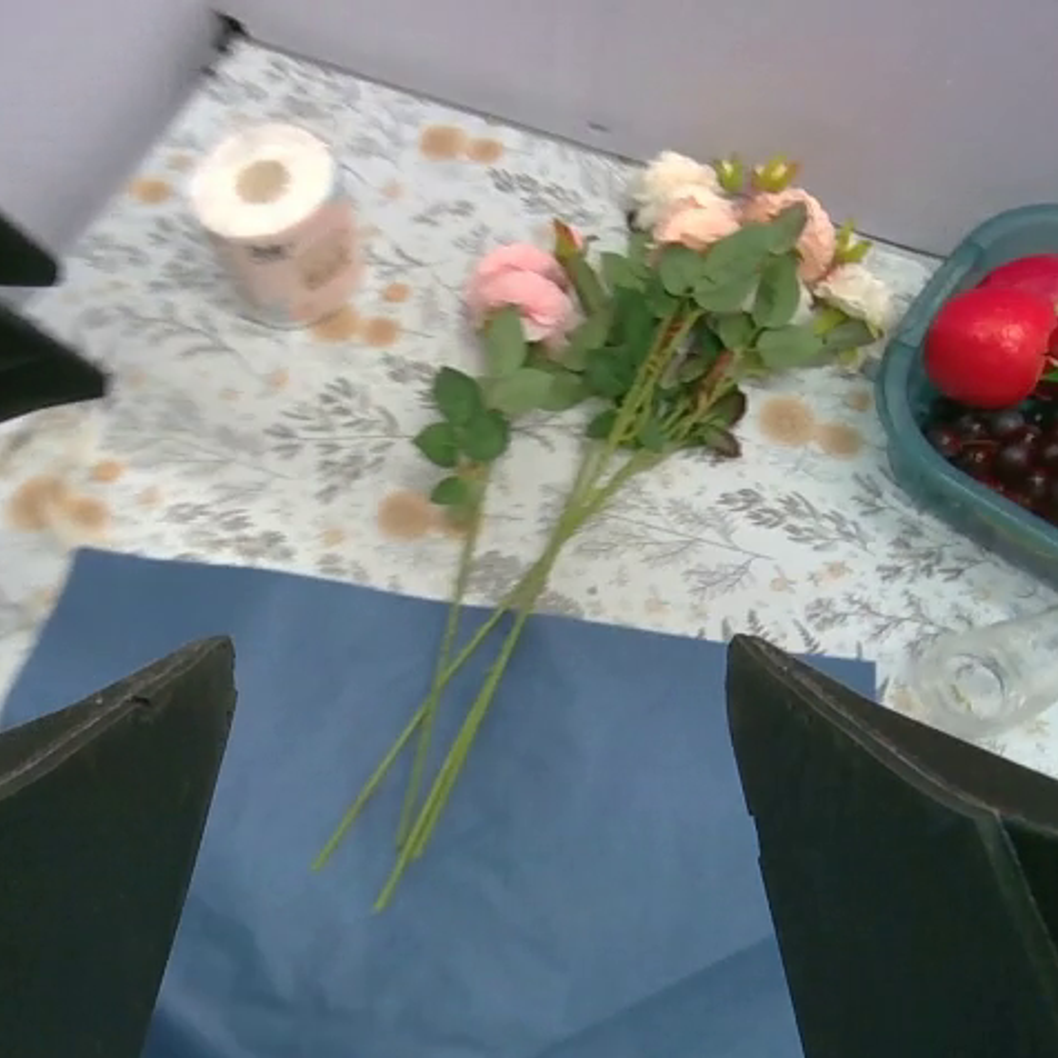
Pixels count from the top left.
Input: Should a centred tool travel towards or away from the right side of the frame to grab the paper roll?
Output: away from
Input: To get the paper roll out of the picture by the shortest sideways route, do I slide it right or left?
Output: left
